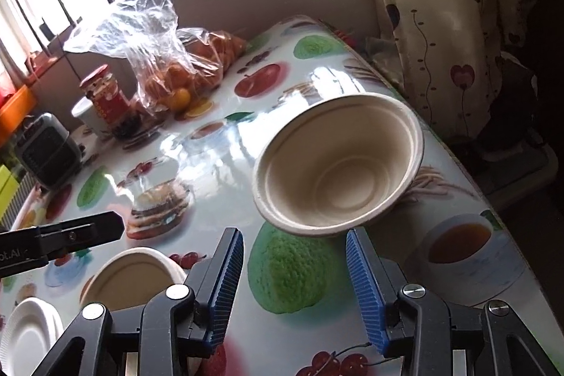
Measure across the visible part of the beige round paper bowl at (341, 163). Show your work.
Real span ≈ 12.6 cm
Edge pixels: (254, 198), (421, 131)
Apparent span = √((421 - 254)² + (198 - 131)²) = 180 px
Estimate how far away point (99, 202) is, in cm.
36.8
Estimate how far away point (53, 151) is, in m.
0.431
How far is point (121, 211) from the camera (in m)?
0.334
